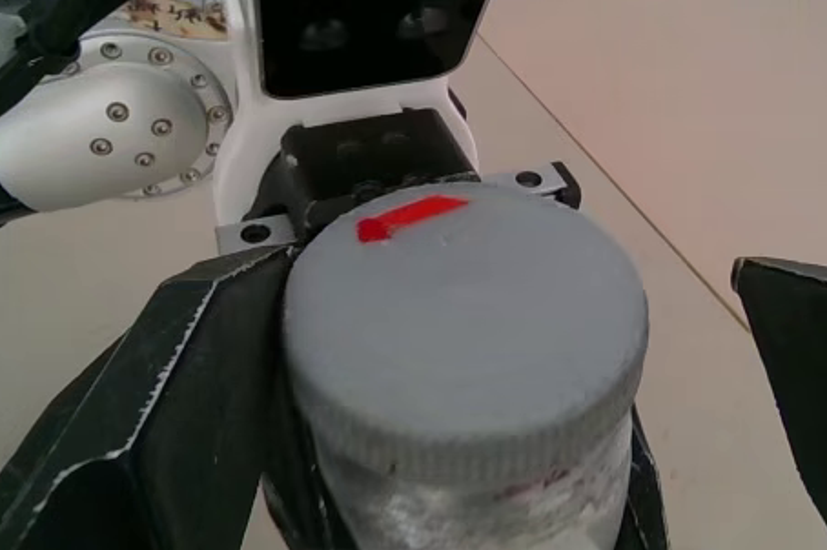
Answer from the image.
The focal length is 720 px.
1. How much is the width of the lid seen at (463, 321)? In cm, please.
4.5 cm
